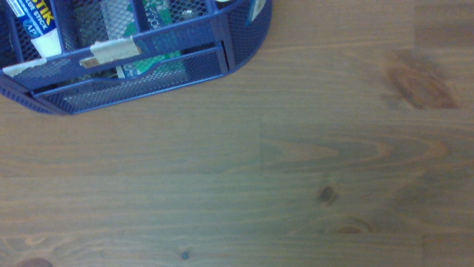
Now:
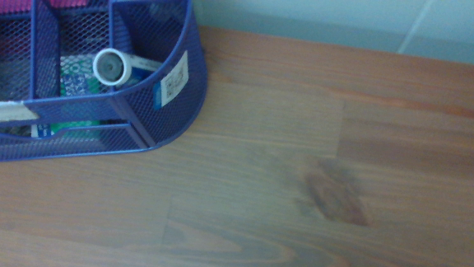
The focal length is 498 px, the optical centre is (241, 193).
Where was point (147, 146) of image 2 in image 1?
[228, 69]
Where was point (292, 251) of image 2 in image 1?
[388, 145]
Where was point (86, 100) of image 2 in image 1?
[190, 25]
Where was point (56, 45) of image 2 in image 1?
out of view
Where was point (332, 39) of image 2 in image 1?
out of view
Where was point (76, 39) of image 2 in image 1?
out of view
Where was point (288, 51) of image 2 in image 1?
out of view
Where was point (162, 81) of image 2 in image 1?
out of view
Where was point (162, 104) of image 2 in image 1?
[252, 19]
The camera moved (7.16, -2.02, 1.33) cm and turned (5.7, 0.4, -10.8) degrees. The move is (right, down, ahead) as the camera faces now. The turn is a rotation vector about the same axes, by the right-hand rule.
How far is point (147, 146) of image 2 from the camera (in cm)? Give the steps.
Match in image 1: (228, 69)
Lens distortion: small
Corrected for the turn = (228, 69) rotated by (-5.7, -0.4, 10.8) degrees = (243, 120)
Shift in x = 243 − 147 = 96 px
Pixels from centre = 243 − 241 = 2 px
Depth = (focal length × move right − pixels from centre × move ahead) ÷ shift = (498 × 7.16 − 2 × 1.33) ÷ 96 = (3565.68 − 2.66) ÷ 96 = 3563.02 ÷ 96 = 37.1 cm
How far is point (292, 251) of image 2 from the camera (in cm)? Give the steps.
Match in image 1: (388, 145)
Lens distortion: small
Corrected for the turn = (388, 145) rotated by (-5.7, -0.4, 10.8) degrees = (386, 222)
Shift in x = 386 − 292 = 94 px
Pixels from centre = 386 − 241 = 145 px
Depth = (focal length × move right − pixels from centre × move ahead) ÷ shift = (498 × 7.16 − 145 × 1.33) ÷ 94 = (3565.68 − 192.85) ÷ 94 = 3372.83 ÷ 94 = 35.9 cm
